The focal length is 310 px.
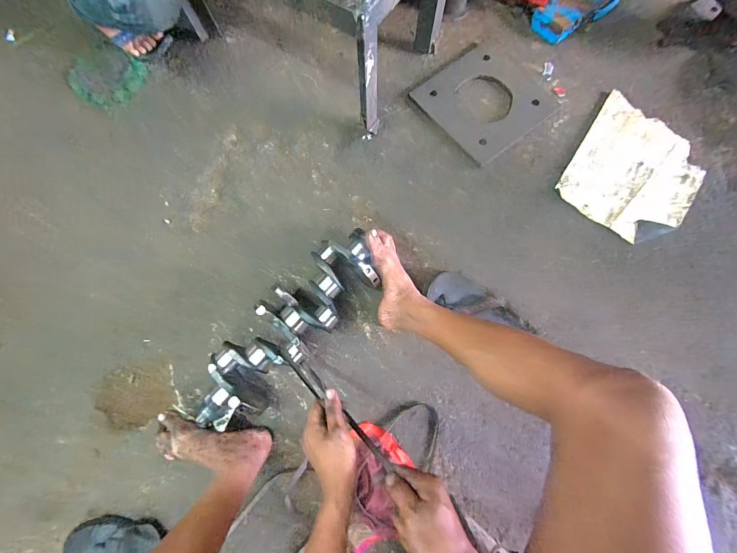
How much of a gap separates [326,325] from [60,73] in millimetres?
1097

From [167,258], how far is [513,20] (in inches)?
47.16

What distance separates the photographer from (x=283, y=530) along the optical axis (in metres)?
0.65

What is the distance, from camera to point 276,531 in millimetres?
651

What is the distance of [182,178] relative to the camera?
0.86 meters

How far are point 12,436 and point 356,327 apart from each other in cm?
95.8

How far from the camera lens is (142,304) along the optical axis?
781mm

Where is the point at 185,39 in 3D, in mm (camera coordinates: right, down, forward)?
(-556, -720, 944)

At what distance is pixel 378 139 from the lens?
86.2 cm

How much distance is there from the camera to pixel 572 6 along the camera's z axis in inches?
35.05

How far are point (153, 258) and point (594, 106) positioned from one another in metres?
1.27

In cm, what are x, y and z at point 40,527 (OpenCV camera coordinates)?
(-68.8, 52.7, 65.1)

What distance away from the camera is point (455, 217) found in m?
0.81

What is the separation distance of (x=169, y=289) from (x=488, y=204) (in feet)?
2.78

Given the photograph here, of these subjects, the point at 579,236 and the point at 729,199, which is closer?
the point at 579,236

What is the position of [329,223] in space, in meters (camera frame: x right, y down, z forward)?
(-0.103, -0.138, 0.812)

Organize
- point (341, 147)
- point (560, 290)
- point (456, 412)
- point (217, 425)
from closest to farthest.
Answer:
point (217, 425) < point (456, 412) < point (560, 290) < point (341, 147)

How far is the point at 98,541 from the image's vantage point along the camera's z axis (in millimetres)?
614

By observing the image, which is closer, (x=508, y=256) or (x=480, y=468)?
(x=480, y=468)

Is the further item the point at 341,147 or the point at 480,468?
the point at 341,147

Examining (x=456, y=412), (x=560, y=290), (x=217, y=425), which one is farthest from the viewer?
(x=560, y=290)

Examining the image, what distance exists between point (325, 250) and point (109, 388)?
0.60 meters

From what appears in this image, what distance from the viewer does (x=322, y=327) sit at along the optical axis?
0.66 m
